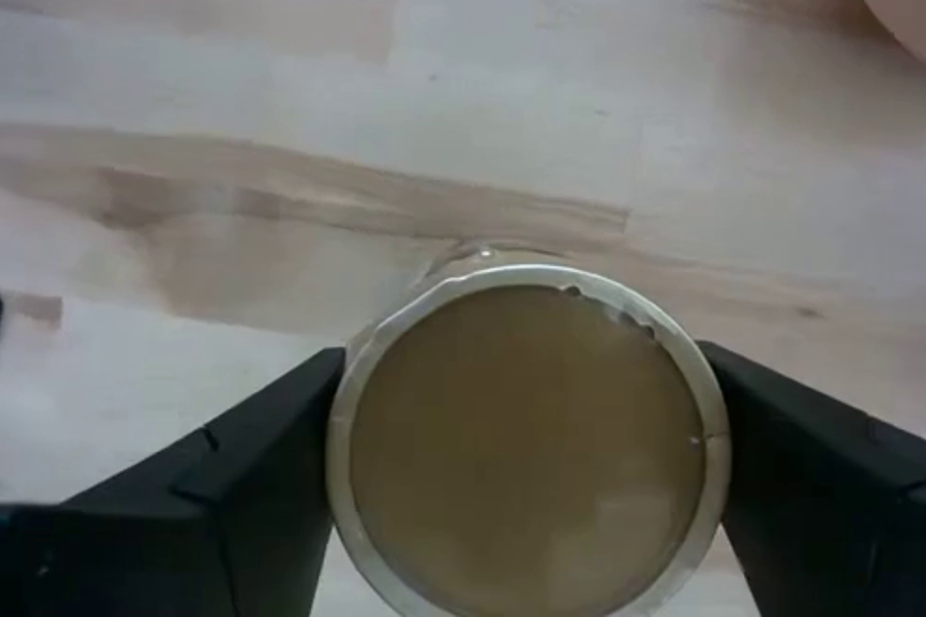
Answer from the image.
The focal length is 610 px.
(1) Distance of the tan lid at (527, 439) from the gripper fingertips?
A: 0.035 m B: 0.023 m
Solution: B
